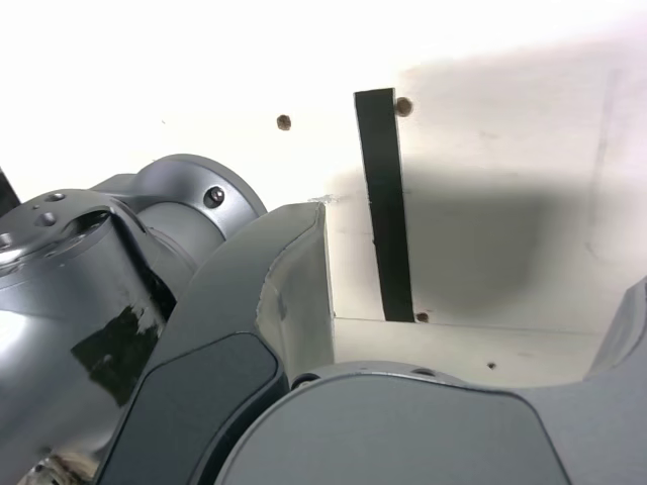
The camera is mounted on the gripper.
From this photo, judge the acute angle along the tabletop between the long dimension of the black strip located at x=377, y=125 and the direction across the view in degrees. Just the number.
79
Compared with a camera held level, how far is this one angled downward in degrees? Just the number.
55
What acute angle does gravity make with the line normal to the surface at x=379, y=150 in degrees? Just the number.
0
